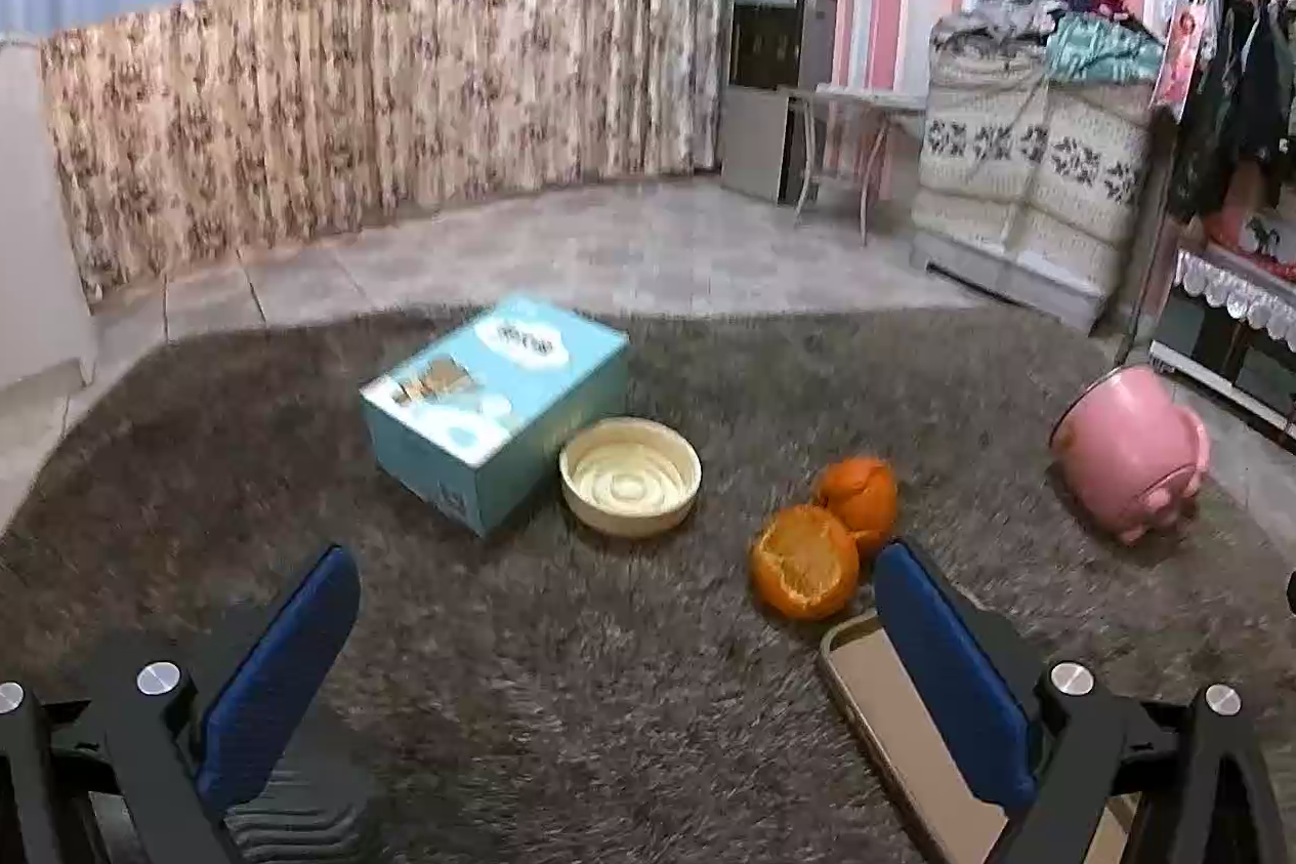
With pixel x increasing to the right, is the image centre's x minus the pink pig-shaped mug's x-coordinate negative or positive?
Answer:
negative
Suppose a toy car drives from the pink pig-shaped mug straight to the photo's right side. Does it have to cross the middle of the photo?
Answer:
no
